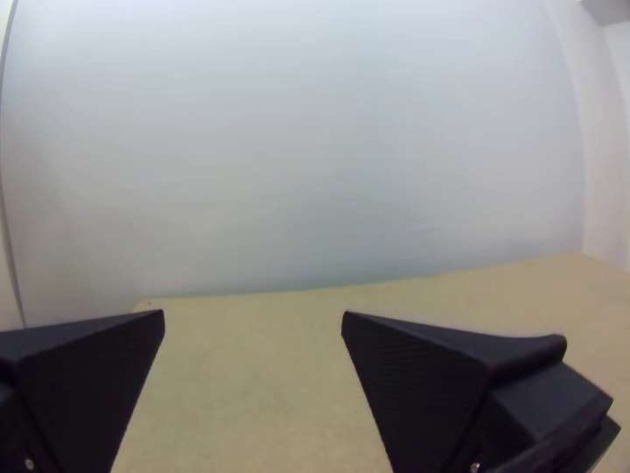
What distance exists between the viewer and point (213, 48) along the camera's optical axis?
1.597 feet

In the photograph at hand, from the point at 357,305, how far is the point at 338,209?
223mm

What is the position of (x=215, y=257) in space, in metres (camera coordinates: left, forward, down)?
(0.193, 0.567, 0.042)

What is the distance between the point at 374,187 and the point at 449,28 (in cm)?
49.4

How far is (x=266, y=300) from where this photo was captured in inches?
18.31

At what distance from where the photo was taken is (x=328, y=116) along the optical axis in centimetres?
56.5

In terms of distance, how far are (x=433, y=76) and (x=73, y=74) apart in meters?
0.803

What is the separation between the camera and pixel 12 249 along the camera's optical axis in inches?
17.55

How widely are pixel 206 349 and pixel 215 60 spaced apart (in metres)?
0.513

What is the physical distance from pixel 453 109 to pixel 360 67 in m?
0.251

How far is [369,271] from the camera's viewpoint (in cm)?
64.7

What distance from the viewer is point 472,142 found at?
654 mm

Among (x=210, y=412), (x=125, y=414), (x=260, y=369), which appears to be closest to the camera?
(x=125, y=414)

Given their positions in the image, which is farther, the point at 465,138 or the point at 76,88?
the point at 465,138

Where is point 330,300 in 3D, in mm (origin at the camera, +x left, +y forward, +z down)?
(-26, 465, 98)

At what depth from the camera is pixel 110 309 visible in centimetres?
53.3

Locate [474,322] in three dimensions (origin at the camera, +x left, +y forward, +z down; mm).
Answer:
(-230, 371, 116)

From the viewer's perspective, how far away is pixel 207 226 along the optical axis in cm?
55.2

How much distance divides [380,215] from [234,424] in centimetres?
50.5

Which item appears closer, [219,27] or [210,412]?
[210,412]

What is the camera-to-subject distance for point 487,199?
0.694 m

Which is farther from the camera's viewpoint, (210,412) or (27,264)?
(27,264)

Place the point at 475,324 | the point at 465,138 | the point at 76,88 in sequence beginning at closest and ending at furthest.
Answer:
1. the point at 475,324
2. the point at 76,88
3. the point at 465,138
